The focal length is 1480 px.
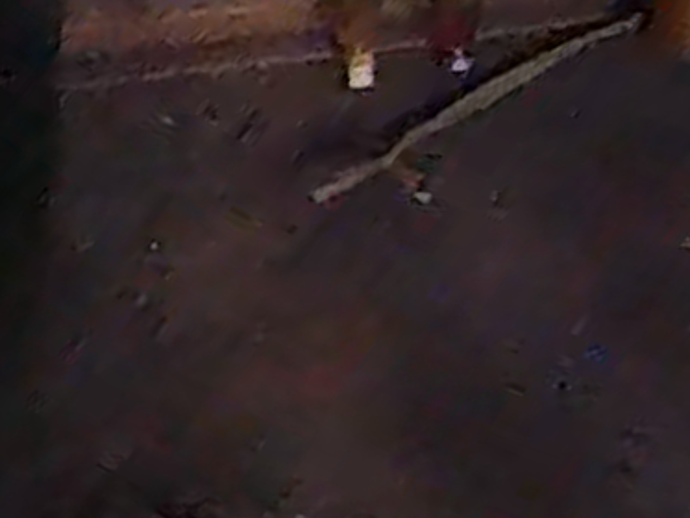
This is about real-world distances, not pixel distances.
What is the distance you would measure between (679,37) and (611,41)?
0.184 feet

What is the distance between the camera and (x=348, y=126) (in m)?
1.214

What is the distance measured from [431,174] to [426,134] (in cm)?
6.0

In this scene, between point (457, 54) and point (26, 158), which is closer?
point (26, 158)

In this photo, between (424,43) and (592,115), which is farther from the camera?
(424,43)

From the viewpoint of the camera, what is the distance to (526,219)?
1.067 meters

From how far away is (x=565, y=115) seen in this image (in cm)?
112.1

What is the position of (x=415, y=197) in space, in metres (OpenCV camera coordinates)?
(0.052, -0.046, 1.096)

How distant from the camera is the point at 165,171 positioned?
110.1 centimetres

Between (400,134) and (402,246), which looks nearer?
(402,246)

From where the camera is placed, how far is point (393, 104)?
4.009 feet

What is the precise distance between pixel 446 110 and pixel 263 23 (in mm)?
180

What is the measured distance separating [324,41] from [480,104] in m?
0.154

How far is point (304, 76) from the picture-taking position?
1245 mm

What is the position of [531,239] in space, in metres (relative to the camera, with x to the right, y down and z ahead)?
(0.133, -0.014, 1.054)

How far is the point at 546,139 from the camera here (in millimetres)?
1106

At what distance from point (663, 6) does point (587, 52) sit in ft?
0.236

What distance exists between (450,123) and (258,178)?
16.3 centimetres

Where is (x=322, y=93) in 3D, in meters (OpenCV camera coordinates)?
(-0.019, -0.139, 1.238)

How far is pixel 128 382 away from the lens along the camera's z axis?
39.73 inches

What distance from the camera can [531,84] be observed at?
3.788ft
